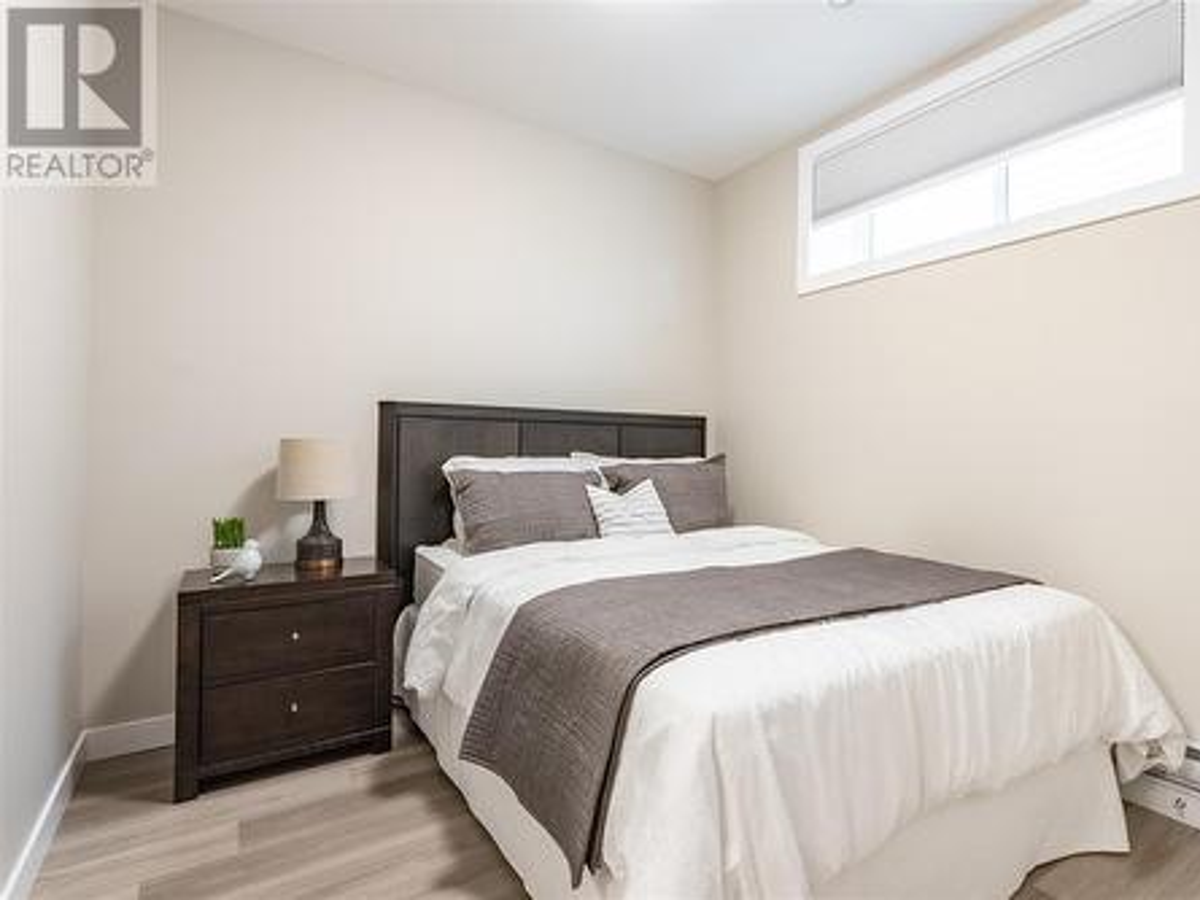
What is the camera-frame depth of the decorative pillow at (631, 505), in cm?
275.2
